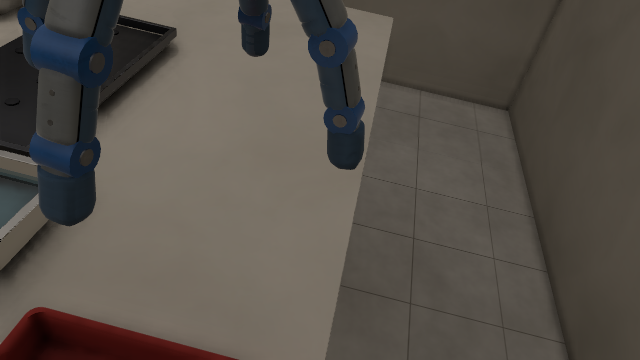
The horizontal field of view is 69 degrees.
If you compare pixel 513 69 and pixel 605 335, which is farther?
pixel 513 69

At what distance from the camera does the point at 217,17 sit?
1120mm

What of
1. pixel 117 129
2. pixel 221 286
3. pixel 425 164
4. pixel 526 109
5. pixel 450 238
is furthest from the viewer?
pixel 526 109

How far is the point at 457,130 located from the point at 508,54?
0.499 m

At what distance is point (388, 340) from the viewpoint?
4.568 feet

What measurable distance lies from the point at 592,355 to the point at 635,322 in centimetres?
19.9

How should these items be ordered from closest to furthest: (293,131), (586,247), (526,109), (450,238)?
(293,131), (586,247), (450,238), (526,109)

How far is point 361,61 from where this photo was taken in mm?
1059

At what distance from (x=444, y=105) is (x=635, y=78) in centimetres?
115.7

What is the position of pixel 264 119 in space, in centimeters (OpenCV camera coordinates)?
(-9.7, -10.6, 81.8)

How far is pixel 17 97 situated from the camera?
0.717m

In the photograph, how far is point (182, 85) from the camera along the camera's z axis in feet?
2.824

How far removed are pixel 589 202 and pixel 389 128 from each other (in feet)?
3.246

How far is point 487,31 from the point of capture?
2397 mm

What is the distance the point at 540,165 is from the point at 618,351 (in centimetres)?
95.3

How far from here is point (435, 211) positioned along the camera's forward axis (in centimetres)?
187.6

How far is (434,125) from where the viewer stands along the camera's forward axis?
239.0cm

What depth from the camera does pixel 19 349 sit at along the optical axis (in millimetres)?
419

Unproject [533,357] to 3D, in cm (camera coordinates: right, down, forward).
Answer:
(65.2, 54.2, 142.6)

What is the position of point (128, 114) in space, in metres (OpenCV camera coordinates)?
(-0.314, -0.107, 0.766)

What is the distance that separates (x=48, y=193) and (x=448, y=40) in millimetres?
2535

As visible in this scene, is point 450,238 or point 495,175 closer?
point 450,238

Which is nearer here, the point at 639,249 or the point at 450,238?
the point at 639,249
